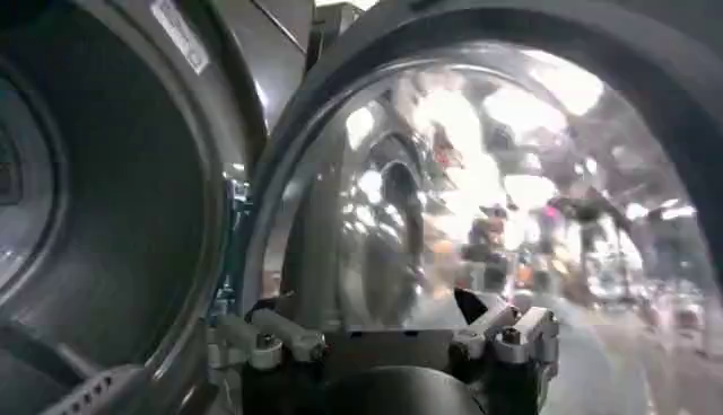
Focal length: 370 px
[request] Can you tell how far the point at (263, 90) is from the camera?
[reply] 50.6 cm
